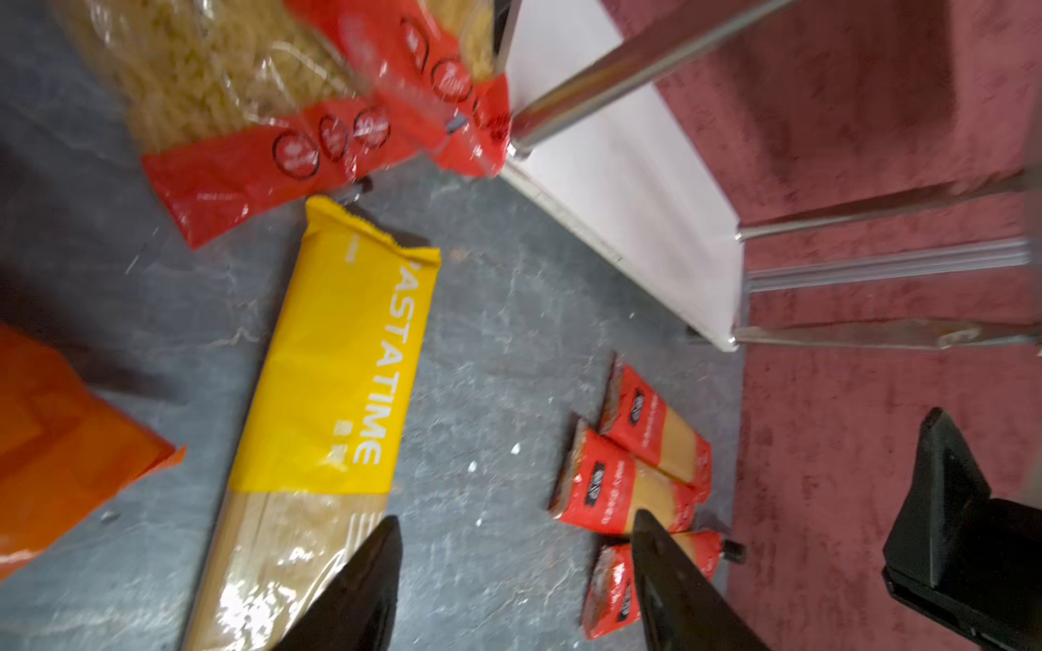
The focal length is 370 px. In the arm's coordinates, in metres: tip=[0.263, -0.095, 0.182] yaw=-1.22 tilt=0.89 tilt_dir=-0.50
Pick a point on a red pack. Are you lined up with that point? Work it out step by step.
Red pack: at (609, 484)
Going straight down, the gripper lands at: (327, 437)
Gap right in the image ≈ 0.272 m
Gap up in the image ≈ -0.085 m
Image right, in the arm's axes = (cos(yaw), sin(yaw)) = (cos(-1.22), sin(-1.22)) = (0.344, -0.939)
Image up, in the arm's axes = (-sin(yaw), cos(yaw)) = (0.939, 0.344)
Move = gap right × image right + gap up × image up = 0.272 × (0.344, -0.939) + (-0.085) × (0.939, 0.344) = (0.014, -0.285) m
New position = tip + move = (0.263, -0.095) + (0.014, -0.285) = (0.277, -0.380) m
Distance to move = √(0.014² + (-0.285)²) = 0.285 m
Lined up (within 0.02 m)? 0.285 ≥ 0.02, so no
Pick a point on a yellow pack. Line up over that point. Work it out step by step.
Yellow pack: at (320, 441)
Going straight down, the gripper lands at: (327, 437)
Gap right in the image ≈ -0.004 m
Gap up in the image ≈ -0.002 m
Image right, in the arm's axes = (cos(yaw), sin(yaw)) = (cos(-1.22), sin(-1.22)) = (0.344, -0.939)
Image up, in the arm's axes = (-sin(yaw), cos(yaw)) = (0.939, 0.344)
Move = gap right × image right + gap up × image up = -0.004 × (0.344, -0.939) + (-0.002) × (0.939, 0.344) = (-0.003, 0.003) m
New position = tip + move = (0.263, -0.095) + (-0.003, 0.003) = (0.260, -0.092) m
Distance to move = √((-0.003)² + 0.003²) = 0.004 m
Lined up before the move (within 0.02 m)? 0.004 < 0.02, so yes
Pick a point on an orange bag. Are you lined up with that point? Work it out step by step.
Orange bag: at (114, 451)
Going straight down, the gripper lands at: (327, 437)
Gap right in the image ≈ -0.080 m
Gap up in the image ≈ 0.011 m, after correcting for the viewing angle (in raw pixels, the point is below the landing spot)
Image right, in the arm's axes = (cos(yaw), sin(yaw)) = (cos(-1.22), sin(-1.22)) = (0.344, -0.939)
Image up, in the arm's axes = (-sin(yaw), cos(yaw)) = (0.939, 0.344)
Move = gap right × image right + gap up × image up = -0.080 × (0.344, -0.939) + 0.011 × (0.939, 0.344) = (-0.017, 0.079) m
New position = tip + move = (0.263, -0.095) + (-0.017, 0.079) = (0.246, -0.016) m
Distance to move = √((-0.017)² + 0.079²) = 0.081 m
Lined up (within 0.02 m)? 0.081 ≥ 0.02, so no
